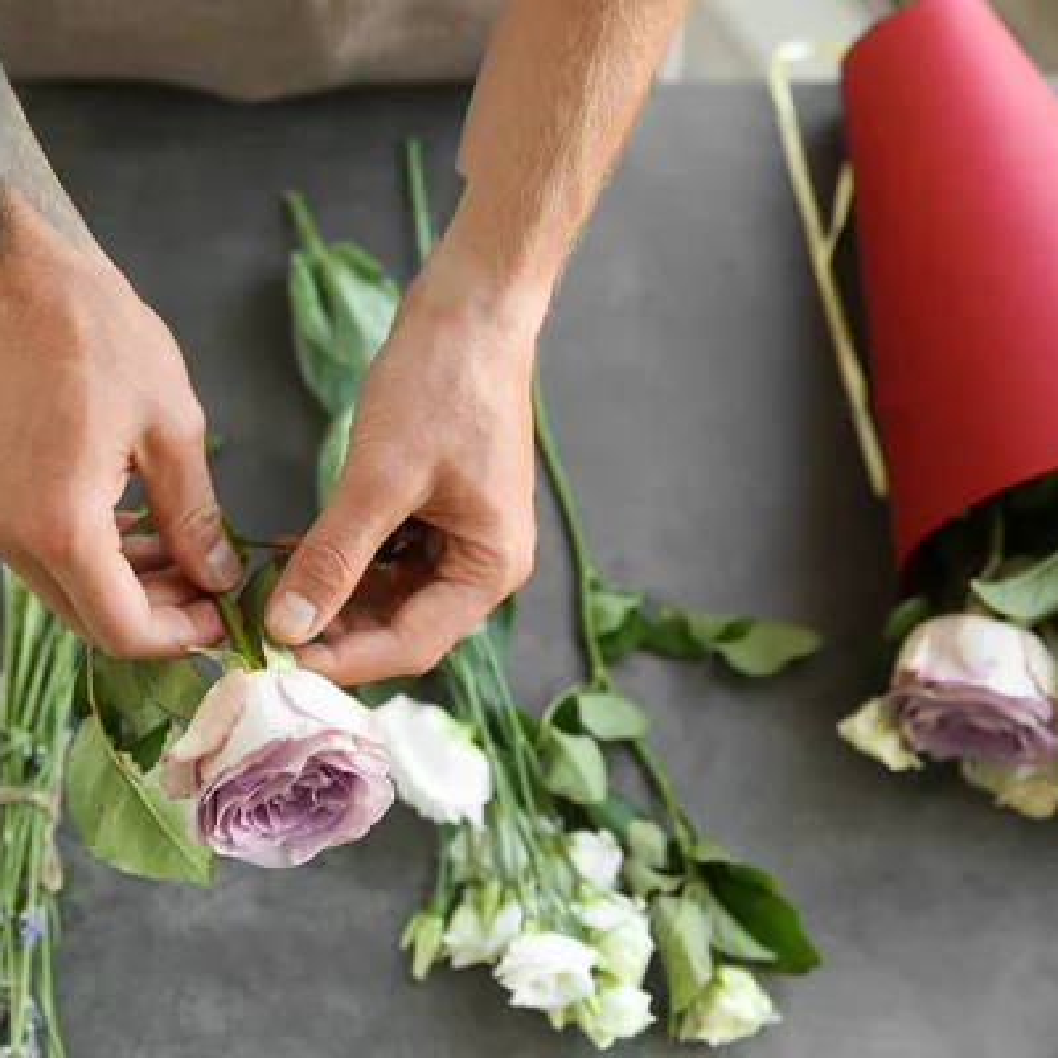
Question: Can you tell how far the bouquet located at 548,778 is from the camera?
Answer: Maybe 98.8cm.

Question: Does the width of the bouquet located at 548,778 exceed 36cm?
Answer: Nope.

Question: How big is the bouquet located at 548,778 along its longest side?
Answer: I'd say 39.1cm.

